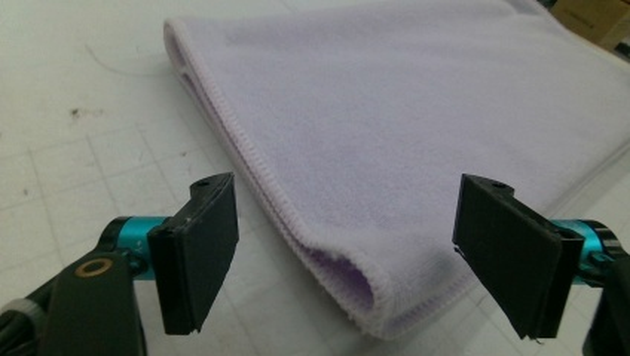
Does the camera see the spot at (562,64) at a greater distance than the towel at pixel (416,126)?
A. No
B. Yes
B.
Please tell me the depth of the spot at (239,248) as seen from the camera.
A. 5.6 cm
B. 12.0 cm
B.
Quick one: depth of the spot at (67,260)?
A. 10.4 cm
B. 5.2 cm
A.
Tell me the distance between the towel at pixel (416,126) and the spot at (170,244).
A. 14.7 cm
B. 48.0 cm
C. 26.5 cm
A.
Which is closer: the spot at (144,128), the spot at (171,71)?
A. the spot at (144,128)
B. the spot at (171,71)
A.
Measure the straight-line distance from the spot at (171,71) to the spot at (67,260).
A. 11.1 cm
B. 2.9 cm
C. 7.1 cm
D. 4.5 cm
A.
